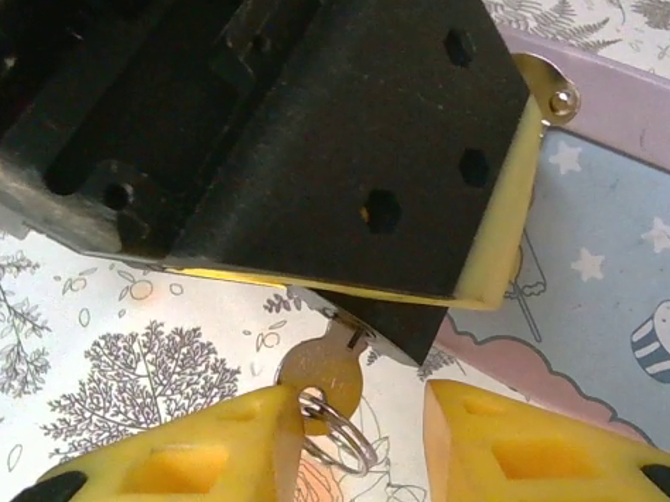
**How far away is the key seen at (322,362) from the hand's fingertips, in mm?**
Around 10 mm to the key seen at (322,362).

